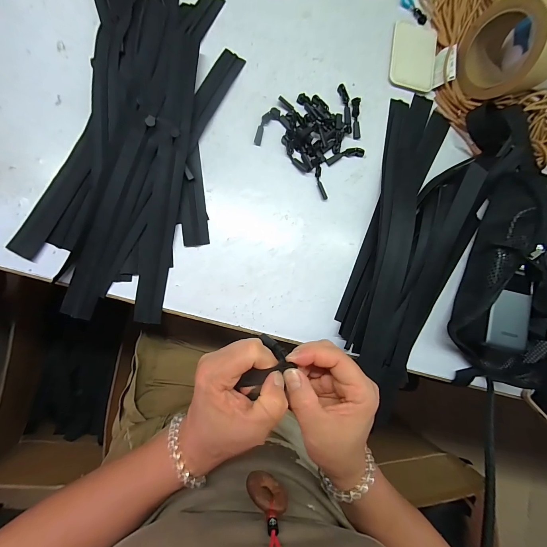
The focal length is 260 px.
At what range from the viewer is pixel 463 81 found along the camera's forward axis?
381mm

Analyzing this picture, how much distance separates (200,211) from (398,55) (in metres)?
0.370

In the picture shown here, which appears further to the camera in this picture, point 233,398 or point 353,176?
point 353,176

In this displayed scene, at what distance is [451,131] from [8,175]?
582mm

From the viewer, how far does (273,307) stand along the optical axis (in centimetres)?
33.3

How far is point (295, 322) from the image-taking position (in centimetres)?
33.6

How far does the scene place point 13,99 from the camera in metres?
0.306

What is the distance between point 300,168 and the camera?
1.151ft

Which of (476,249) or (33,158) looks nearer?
(33,158)

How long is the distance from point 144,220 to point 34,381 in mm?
689

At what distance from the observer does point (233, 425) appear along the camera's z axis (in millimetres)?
204

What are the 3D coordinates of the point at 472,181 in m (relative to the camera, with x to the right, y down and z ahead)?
(0.250, -0.116, 0.332)

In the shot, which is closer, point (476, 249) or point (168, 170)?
point (168, 170)

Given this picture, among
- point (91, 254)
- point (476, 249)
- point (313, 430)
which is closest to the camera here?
point (313, 430)

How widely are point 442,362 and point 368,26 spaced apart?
1.622 feet

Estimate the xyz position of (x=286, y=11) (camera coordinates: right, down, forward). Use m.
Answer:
(0.019, -0.368, 0.370)

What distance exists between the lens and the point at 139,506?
215 millimetres

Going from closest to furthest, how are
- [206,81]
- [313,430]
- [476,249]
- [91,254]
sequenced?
[313,430] < [91,254] < [206,81] < [476,249]

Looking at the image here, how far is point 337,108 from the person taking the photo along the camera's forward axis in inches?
14.36

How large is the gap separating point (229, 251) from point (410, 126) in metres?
0.316

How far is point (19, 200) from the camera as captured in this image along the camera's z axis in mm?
296

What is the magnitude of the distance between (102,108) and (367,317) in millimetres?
396

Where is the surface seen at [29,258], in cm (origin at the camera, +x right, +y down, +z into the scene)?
(-27.0, -1.7, 29.1)
